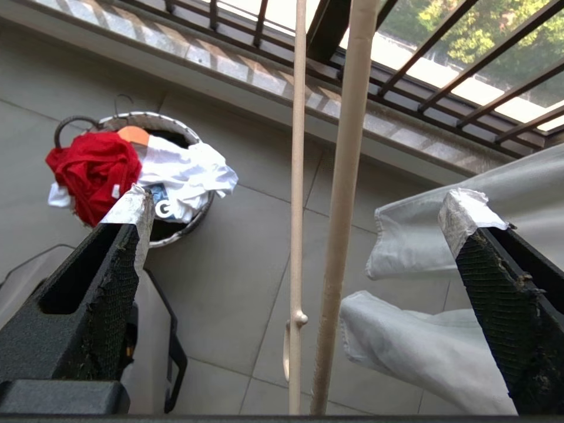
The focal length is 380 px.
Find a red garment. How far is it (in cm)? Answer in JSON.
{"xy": [98, 163], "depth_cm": 89.2}
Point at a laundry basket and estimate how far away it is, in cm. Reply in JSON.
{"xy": [168, 231], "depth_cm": 98.0}
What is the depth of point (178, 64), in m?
1.13
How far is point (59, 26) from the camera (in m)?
1.15
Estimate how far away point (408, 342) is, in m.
0.56
